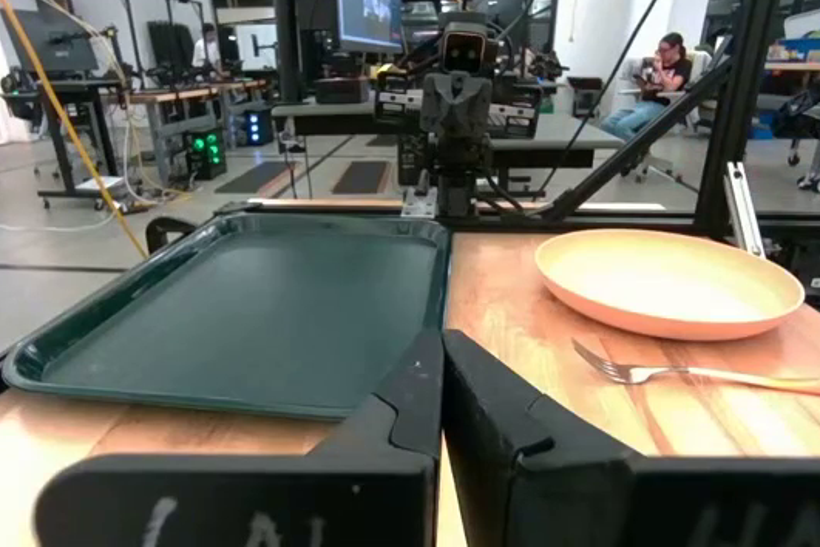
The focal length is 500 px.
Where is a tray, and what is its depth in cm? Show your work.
Pixel: (271, 314)
Edges: (70, 309), (440, 320)
Size in the image = sqrt((440 - 70)^2 + (320 - 309)^2) = 370 px
Physical size: about 36.2 cm
Depth = focal length * physical size / size in the image = 500 * 36.2 / 370 = 48.9 cm
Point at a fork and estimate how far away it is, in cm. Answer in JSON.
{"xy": [624, 374], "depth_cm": 41.5}
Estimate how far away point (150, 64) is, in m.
4.367
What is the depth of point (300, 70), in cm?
119.0
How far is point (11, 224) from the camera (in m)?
3.742
